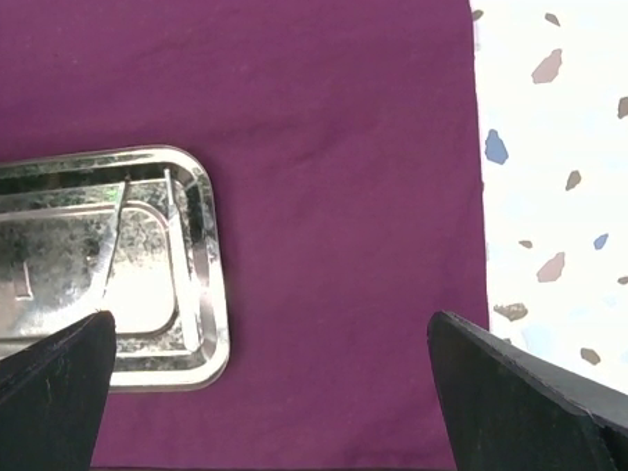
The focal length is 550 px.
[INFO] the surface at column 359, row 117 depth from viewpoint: 34 centimeters
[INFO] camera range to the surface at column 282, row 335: 36 centimeters
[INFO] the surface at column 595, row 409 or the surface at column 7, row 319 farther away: the surface at column 7, row 319
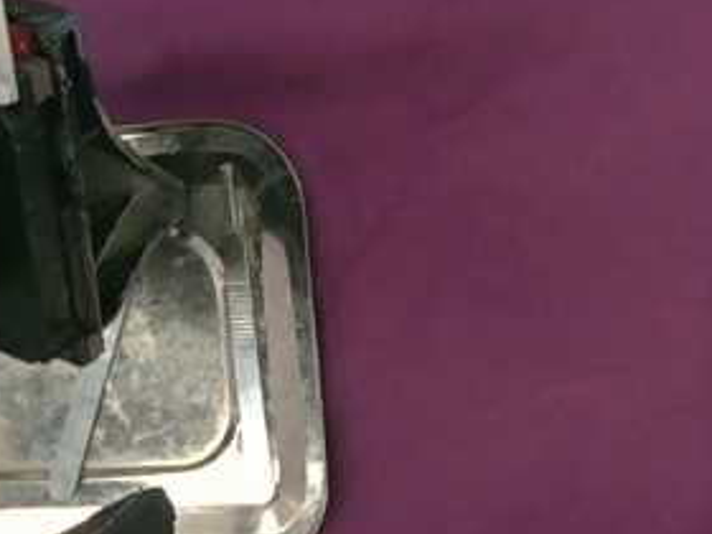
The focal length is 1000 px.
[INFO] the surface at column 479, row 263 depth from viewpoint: 35 centimeters
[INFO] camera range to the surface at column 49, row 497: 40 centimeters
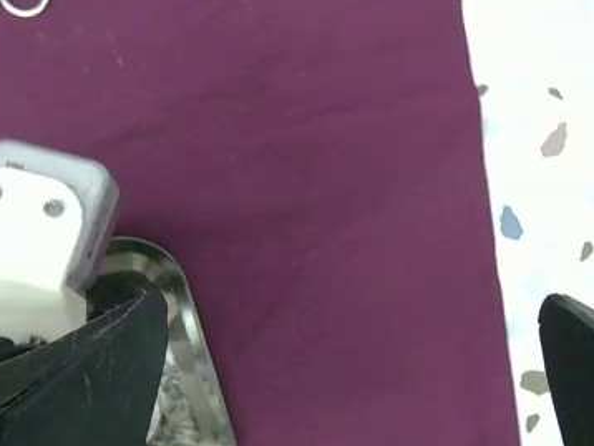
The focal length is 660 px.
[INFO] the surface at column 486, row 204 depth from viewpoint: 36 centimeters
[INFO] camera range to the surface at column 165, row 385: 38 centimeters
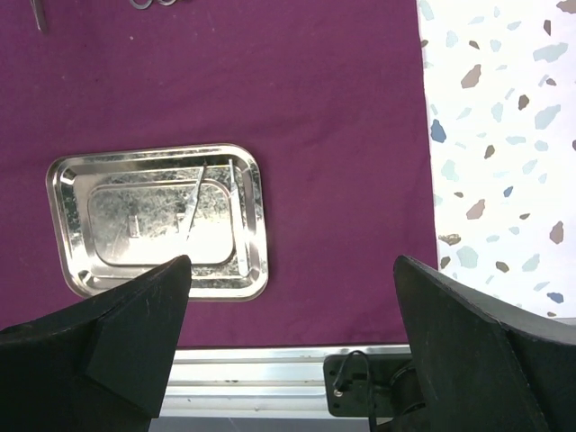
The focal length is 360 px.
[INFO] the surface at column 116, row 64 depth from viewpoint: 36 centimeters
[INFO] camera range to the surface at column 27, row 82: 38 centimeters
